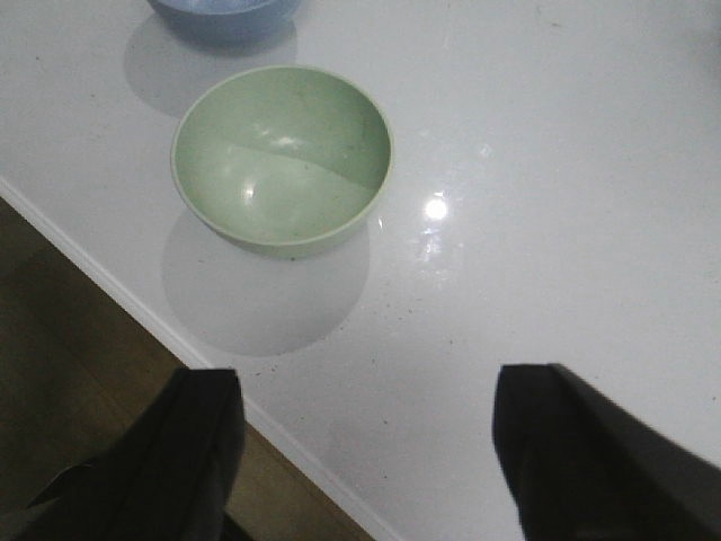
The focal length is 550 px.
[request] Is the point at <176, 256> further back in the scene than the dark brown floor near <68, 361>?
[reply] no
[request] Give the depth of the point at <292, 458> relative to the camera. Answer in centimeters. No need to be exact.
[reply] Depth: 31 cm.
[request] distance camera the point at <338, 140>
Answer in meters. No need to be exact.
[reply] I'd say 0.38 m.
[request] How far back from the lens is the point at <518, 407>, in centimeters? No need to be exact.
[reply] Depth: 10 cm.
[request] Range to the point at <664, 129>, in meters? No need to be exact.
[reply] 0.43 m from the camera.
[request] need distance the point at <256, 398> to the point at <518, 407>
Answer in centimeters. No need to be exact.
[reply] Straight line: 25 cm.
